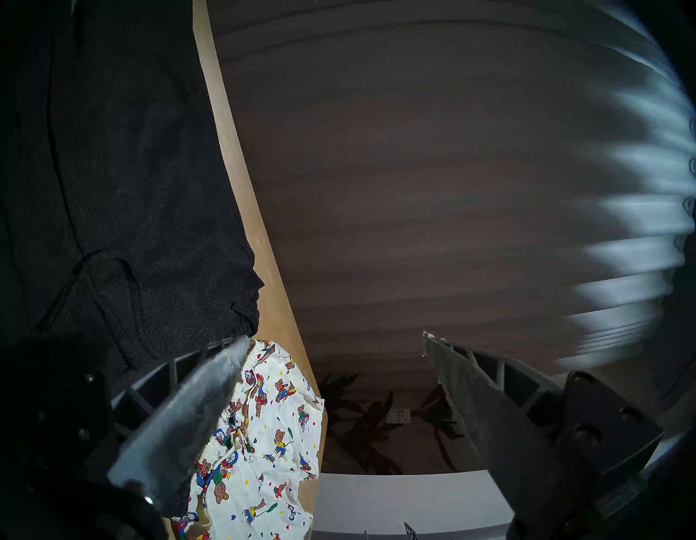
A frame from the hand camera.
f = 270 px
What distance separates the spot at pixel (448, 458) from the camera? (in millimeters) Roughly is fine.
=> 1206
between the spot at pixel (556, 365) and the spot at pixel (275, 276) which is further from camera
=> spot at pixel (556, 365)
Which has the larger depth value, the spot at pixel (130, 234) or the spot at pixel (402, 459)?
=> spot at pixel (402, 459)
